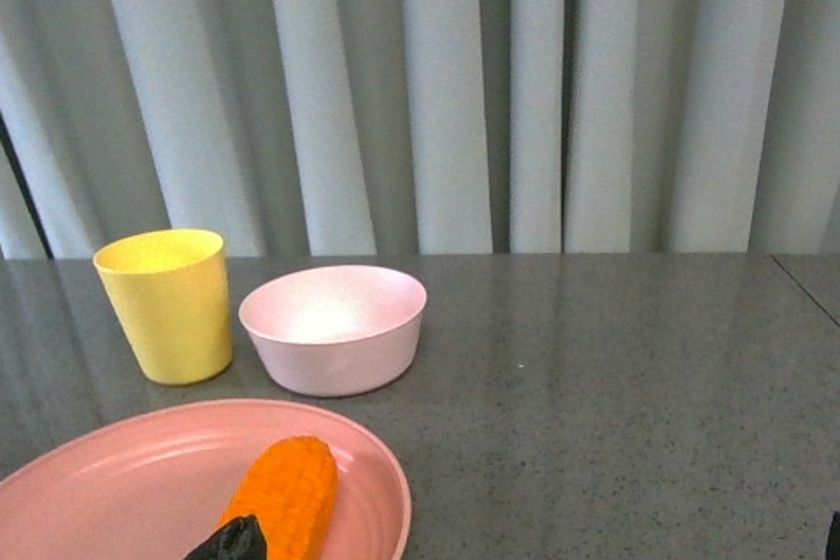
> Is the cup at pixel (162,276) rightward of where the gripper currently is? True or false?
False.
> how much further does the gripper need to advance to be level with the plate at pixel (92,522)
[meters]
0.176
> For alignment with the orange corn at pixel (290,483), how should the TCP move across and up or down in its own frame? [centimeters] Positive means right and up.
[-8.7, -12.5]
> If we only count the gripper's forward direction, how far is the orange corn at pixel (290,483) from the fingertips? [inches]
6.5
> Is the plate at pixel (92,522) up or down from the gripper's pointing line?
down
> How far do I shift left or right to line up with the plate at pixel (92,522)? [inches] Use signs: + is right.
-7.5
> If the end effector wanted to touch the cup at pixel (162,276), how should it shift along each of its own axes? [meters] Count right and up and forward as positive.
[-0.187, -0.083, 0.300]
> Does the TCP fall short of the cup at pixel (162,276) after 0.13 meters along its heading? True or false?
True.
